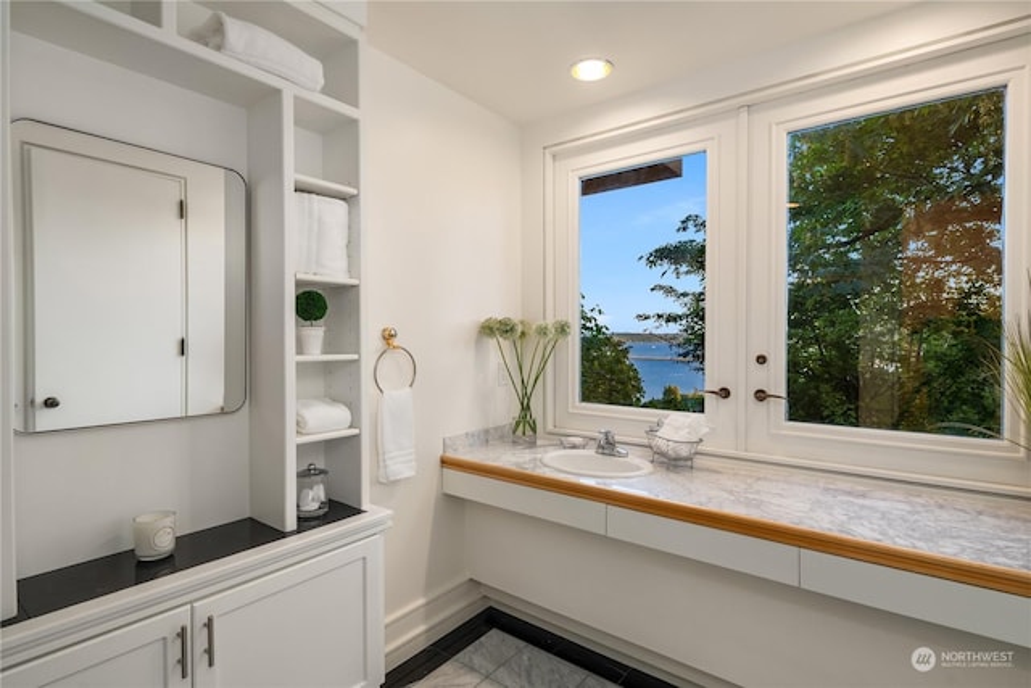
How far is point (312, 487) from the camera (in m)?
1.655
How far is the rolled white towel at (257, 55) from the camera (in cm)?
143.0
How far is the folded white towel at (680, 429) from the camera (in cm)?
217.6
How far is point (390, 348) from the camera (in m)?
2.094
